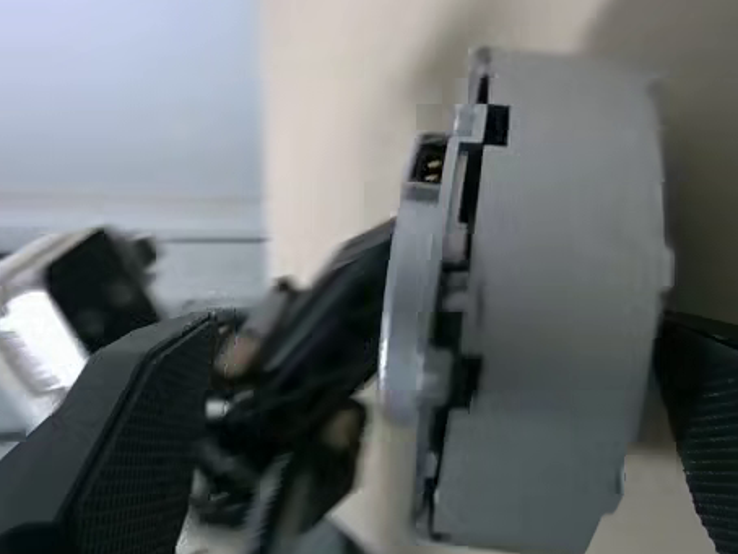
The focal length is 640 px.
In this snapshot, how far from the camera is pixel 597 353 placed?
0.08 meters

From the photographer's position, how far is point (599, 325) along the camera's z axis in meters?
0.08

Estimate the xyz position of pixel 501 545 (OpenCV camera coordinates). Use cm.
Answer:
(1.8, 3.7, 8.9)

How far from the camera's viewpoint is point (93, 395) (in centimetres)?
6.9

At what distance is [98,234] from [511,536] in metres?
0.13

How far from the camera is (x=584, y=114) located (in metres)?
0.09

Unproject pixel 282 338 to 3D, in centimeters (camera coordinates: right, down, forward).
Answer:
(-2.2, 1.5, 16.0)

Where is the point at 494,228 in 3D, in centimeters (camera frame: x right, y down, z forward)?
(1.6, -0.6, 8.2)

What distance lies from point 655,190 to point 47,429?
78 mm

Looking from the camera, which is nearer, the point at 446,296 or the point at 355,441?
the point at 446,296

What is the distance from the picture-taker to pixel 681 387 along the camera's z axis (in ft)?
0.29

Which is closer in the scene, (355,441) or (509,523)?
(509,523)

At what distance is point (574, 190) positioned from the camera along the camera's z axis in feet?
0.28

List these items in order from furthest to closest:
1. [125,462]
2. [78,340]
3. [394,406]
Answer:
[78,340] → [394,406] → [125,462]

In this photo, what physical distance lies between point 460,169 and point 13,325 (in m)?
0.12

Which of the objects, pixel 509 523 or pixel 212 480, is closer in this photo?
pixel 509 523

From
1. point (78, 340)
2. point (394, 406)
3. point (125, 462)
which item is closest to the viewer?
point (125, 462)

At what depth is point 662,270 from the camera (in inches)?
3.27

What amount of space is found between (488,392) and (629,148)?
0.04m

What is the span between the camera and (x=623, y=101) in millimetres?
94

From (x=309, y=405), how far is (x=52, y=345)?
2.48 inches

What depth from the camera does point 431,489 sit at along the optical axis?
8.9 centimetres

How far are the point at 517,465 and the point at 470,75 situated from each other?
0.189 ft
